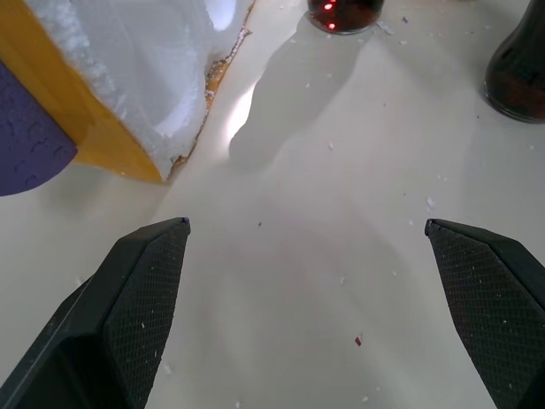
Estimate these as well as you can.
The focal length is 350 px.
The segment joining the surface at [501, 65] and the surface at [170, 289] has a length of 8.5 inches.
The segment joining the surface at [456, 274] and the surface at [310, 154] has a length of 5.2 inches.
The segment joining the surface at [126, 321] and the surface at [161, 299] has a length of 0.6 inches.
The camera depth at the surface at [161, 299] is 3.1 inches.
